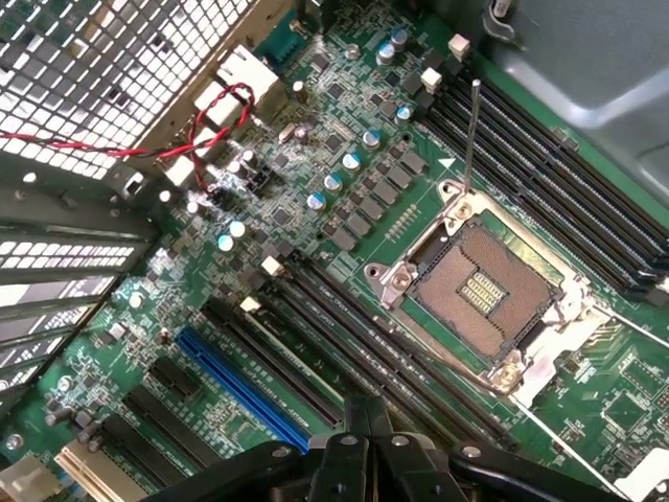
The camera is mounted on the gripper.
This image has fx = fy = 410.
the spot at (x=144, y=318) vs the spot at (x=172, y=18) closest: the spot at (x=172, y=18)
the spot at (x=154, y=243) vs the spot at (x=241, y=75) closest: the spot at (x=241, y=75)
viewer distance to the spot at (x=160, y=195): 0.203 m
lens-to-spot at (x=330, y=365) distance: 0.208 m
